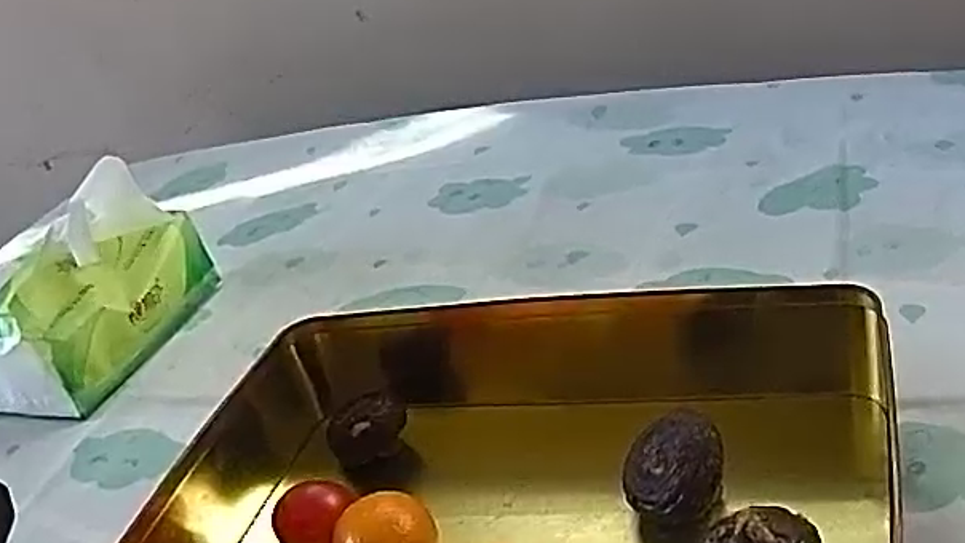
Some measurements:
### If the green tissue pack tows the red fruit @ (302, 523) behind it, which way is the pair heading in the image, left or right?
Left.

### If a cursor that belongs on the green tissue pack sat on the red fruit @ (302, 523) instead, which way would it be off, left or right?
Right.

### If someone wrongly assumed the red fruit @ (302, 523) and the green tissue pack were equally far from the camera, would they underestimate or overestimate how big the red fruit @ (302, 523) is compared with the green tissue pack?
Overestimate.

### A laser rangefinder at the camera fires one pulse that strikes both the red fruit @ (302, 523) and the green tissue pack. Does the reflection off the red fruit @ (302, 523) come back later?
No.

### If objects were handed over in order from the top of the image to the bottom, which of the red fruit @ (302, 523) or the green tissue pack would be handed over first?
The green tissue pack.

